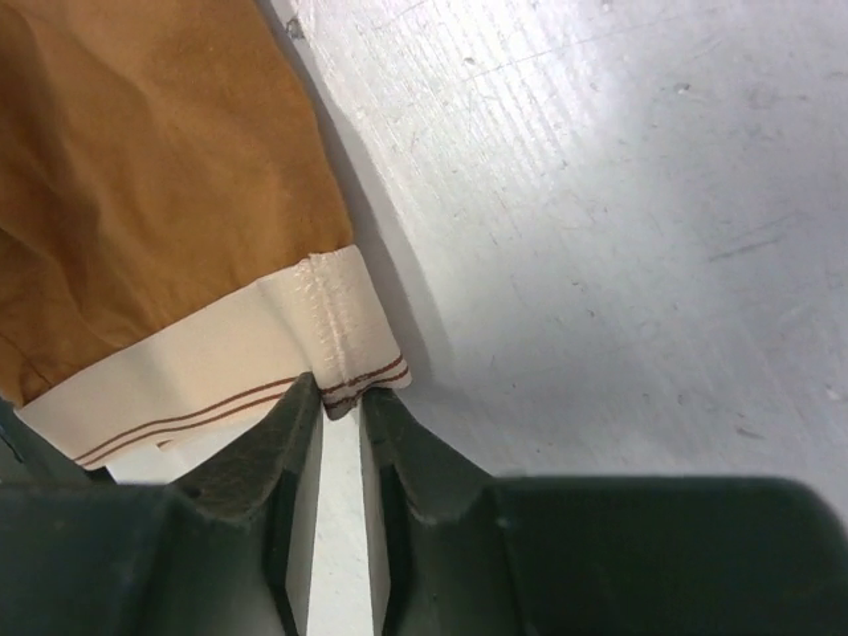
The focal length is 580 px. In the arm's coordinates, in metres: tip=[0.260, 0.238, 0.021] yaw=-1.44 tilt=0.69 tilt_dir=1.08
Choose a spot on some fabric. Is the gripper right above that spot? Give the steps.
Fabric: at (84, 182)
Spot straight below the gripper: (339, 387)
Gap right in the image ≈ -0.083 m
Gap up in the image ≈ 0.043 m
Image right, in the arm's axes = (cos(yaw), sin(yaw)) = (cos(-1.44), sin(-1.44)) = (0.130, -0.991)
Image up, in the arm's axes = (-sin(yaw), cos(yaw)) = (0.991, 0.130)
Move = gap right × image right + gap up × image up = -0.083 × (0.130, -0.991) + 0.043 × (0.991, 0.130) = (0.032, 0.088) m
Target = tip + move = (0.260, 0.238) + (0.032, 0.088) = (0.292, 0.326) m
Distance to move = √(0.032² + 0.088²) = 0.094 m
Lined up (within 0.02 m)? 0.094 ≥ 0.02, so no
